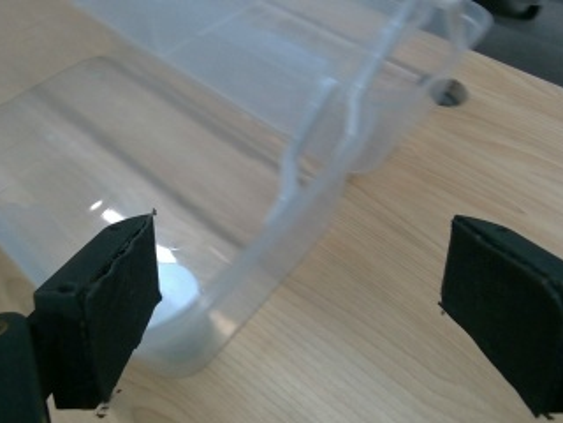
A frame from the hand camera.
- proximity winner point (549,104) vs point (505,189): point (505,189)
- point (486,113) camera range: 36.9 centimeters
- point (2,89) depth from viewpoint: 35.4 centimeters
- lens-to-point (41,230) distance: 27.0 centimeters
